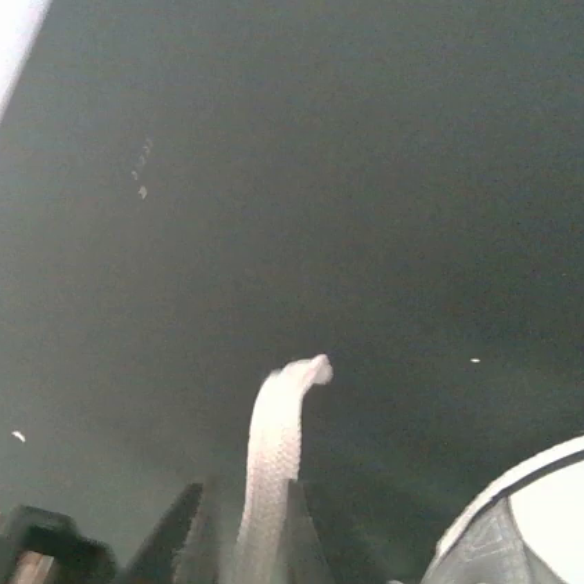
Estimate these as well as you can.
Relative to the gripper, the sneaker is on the right.
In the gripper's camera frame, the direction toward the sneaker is down.
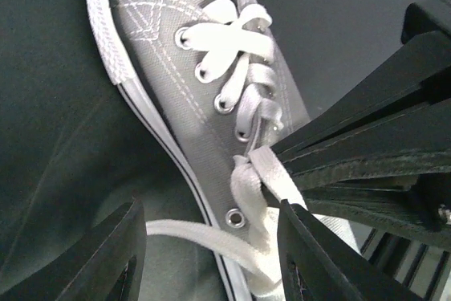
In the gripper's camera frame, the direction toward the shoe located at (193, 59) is up.
